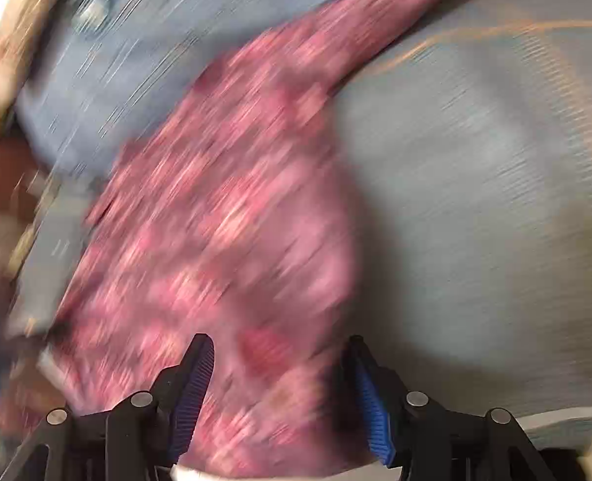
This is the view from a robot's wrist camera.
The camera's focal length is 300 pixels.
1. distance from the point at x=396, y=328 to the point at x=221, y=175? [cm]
Roughly 18.0 centimetres in a straight line.
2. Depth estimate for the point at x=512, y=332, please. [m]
Maybe 0.094 metres.
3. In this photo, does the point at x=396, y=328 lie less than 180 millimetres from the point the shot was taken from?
Yep.
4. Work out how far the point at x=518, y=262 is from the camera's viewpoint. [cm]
Roughly 9.9 centimetres.
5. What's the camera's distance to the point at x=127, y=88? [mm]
Roughly 495 millimetres from the viewpoint.
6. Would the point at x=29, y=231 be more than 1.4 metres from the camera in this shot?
Nope.
